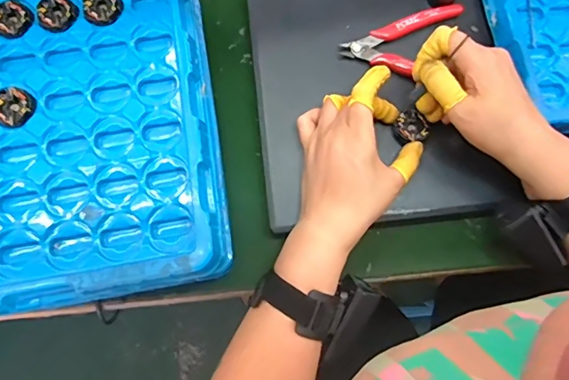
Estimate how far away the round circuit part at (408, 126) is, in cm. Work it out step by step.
Endpoints: (392, 126), (429, 126)
True size ≈ 3.4 cm
Apparent size = 429 − 392 = 37 px
Focal length ≈ 480 px
Depth = focal length × true size ÷ apparent size = 480 × 3.4 ÷ 37 = 44.1 cm
